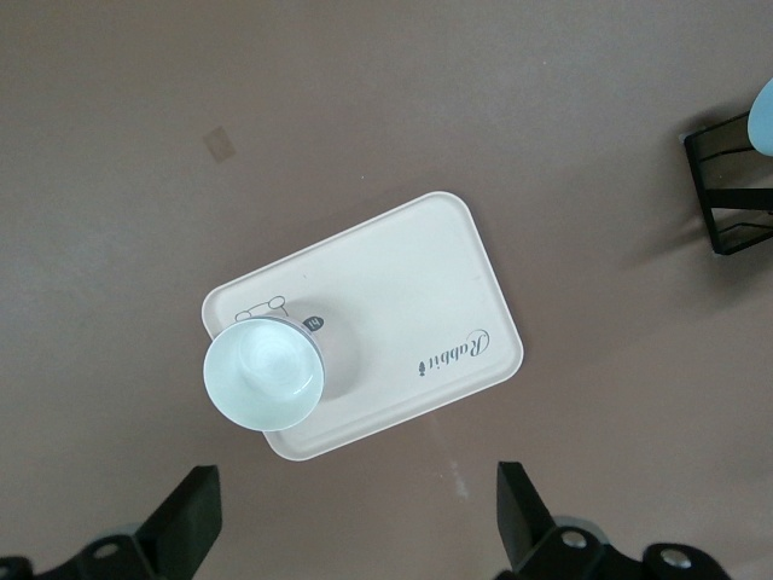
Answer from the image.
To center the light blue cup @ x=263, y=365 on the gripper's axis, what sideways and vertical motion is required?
Left by 13 centimeters, down by 4 centimeters.
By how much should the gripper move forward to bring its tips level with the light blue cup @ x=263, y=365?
34 centimeters.
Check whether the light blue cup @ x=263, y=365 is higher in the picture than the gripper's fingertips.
Yes.
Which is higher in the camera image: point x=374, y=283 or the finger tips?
Point x=374, y=283.
